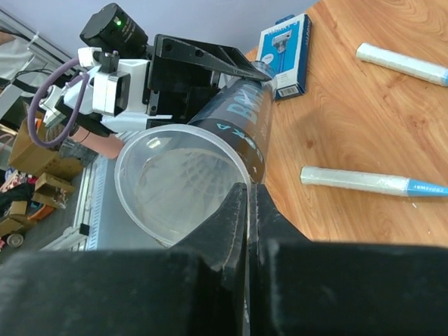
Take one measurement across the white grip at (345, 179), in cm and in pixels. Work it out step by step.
True size ≈ 15.3 cm
Edge pixels: (301, 174), (406, 187)
Size in pixels = √((406 - 301)² + (187 - 174)²) = 106 px
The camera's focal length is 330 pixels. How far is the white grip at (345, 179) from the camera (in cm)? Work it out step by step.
Depth = focal length × true size / size in pixels = 330 × 15.3 / 106 = 47.6 cm
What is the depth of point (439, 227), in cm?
38.9
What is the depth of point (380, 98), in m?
0.52
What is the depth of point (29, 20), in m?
0.70
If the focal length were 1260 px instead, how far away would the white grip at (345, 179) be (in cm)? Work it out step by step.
Depth = focal length × true size / size in pixels = 1260 × 15.3 / 106 = 181.9 cm
